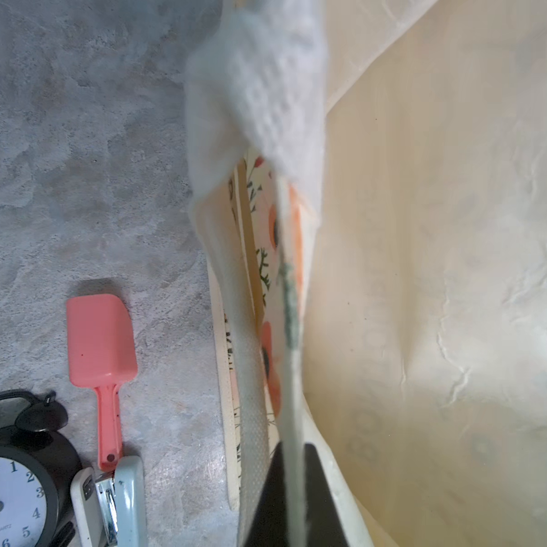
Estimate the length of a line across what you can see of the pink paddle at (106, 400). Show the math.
Real size ≈ 14.9 cm
Edge pixels: (93, 294), (115, 466)
Apparent size = √((115 - 93)² + (466 - 294)²) = 173 px
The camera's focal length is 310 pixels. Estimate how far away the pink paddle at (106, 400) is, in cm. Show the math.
Depth = focal length · real size / apparent size = 310 · 14.9 / 173 = 26.7 cm
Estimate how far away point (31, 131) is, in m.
0.296
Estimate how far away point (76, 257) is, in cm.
29.6
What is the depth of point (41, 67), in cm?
30.2
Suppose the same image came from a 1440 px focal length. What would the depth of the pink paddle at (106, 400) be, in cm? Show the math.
Depth = focal length · real size / apparent size = 1440 · 14.9 / 173 = 124.0 cm
